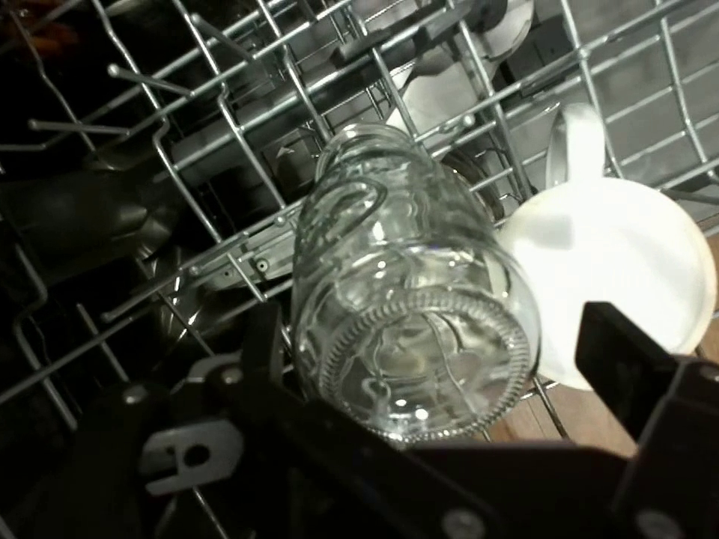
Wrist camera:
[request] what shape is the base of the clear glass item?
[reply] It's round, with a ridged ring around it.
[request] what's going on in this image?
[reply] A black gripper is positioned over a wire dishwasher rack holding an upturned clear glass container and a white mug.
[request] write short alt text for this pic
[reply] Clear glass container and a white mug upside down on a wire dish rack, with black gripper jaws in front.
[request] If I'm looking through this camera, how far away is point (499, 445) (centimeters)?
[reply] 9.9 centimeters.
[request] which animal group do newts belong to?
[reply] Amphibians
